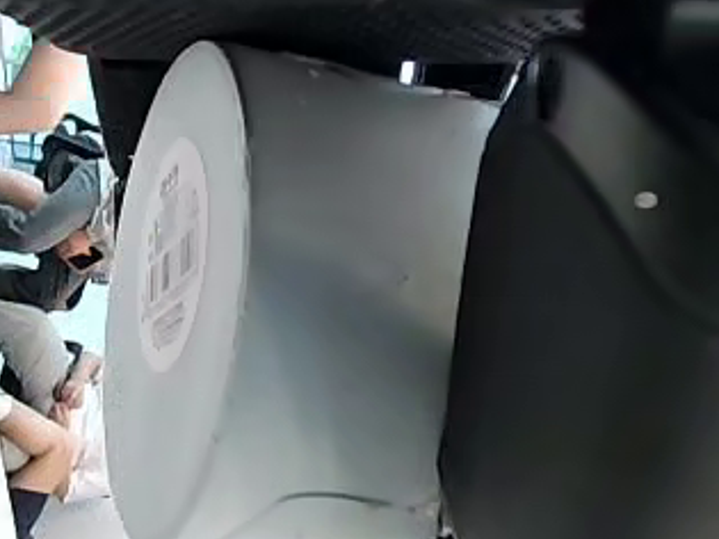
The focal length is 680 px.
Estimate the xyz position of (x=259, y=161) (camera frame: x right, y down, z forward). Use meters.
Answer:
(-0.010, -0.011, 0.069)

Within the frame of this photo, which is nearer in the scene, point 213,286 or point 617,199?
point 617,199

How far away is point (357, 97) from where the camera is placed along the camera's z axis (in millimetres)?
79

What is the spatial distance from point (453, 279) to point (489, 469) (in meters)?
0.019

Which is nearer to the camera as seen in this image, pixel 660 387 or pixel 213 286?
pixel 660 387

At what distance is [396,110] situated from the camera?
0.079 meters

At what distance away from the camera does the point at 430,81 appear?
0.098 m

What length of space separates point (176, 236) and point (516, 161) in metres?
0.042

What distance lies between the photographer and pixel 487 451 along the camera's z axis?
0.219ft

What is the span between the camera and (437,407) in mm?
73

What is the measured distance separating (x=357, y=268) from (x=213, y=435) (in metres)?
0.022

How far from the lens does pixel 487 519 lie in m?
0.068

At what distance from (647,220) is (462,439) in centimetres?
3.2

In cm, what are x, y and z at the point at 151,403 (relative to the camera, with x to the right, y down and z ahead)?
(-2.6, 1.7, 8.5)

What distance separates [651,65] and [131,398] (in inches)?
2.96

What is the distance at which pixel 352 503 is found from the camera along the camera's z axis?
0.245 ft

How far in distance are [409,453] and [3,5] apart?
0.063m

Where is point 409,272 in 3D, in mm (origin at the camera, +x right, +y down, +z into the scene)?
(5, 0, 72)

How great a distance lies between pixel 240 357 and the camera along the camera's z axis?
67mm

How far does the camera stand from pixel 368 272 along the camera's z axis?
0.231ft
